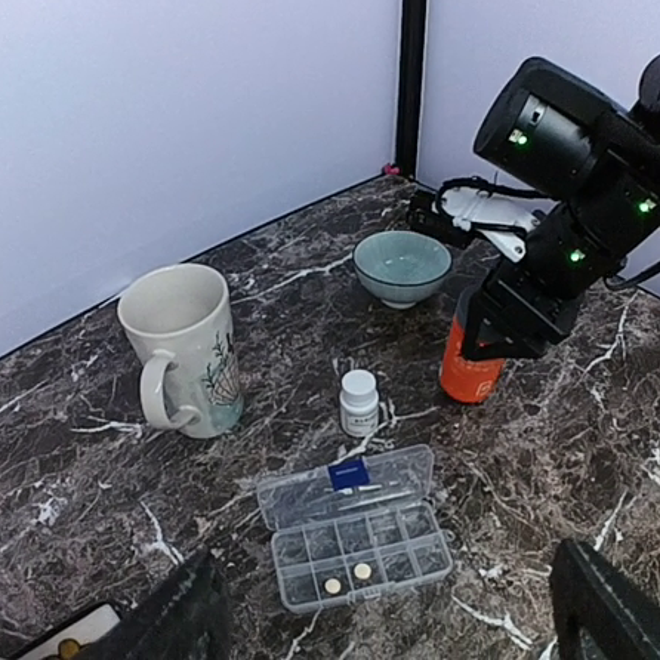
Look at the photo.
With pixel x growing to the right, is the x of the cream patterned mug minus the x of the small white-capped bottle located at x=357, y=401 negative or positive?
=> negative
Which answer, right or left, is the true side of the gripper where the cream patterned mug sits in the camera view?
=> left
